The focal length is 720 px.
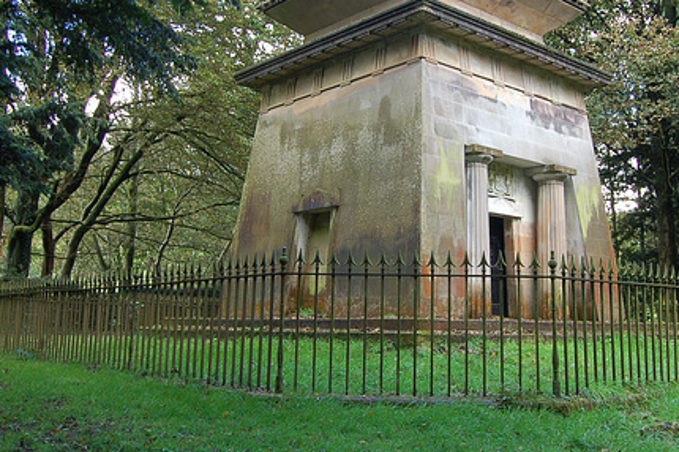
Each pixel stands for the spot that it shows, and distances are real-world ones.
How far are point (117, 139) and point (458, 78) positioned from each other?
14869mm

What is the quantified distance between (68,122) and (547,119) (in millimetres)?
10432

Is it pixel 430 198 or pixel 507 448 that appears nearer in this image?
pixel 507 448

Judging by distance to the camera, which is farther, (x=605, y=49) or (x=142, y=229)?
(x=142, y=229)

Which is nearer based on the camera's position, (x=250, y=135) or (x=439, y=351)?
(x=439, y=351)

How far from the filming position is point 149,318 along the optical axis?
926cm

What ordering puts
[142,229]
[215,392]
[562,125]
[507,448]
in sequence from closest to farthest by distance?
[507,448] < [215,392] < [562,125] < [142,229]

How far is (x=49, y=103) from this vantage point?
1579 cm

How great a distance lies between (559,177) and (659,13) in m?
11.0

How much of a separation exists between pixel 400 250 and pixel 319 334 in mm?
1843

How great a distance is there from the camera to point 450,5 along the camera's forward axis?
12521 millimetres

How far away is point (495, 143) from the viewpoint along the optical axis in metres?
12.8

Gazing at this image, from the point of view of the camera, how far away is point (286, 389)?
24.0 feet

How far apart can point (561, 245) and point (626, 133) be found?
21.6 feet

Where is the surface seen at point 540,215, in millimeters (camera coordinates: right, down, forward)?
(3918, -197, 13665)

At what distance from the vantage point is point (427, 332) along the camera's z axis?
10.1 m

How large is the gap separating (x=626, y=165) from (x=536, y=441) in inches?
757

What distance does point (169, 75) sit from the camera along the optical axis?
369 inches

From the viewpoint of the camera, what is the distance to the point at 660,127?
1909 centimetres

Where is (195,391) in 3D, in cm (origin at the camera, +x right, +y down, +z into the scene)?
(-149, 171, 772)

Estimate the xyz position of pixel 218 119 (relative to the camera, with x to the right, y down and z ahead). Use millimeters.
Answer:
(-3383, -3016, 20398)

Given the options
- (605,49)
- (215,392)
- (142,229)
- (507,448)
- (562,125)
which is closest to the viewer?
(507,448)

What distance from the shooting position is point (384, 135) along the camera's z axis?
12302 mm
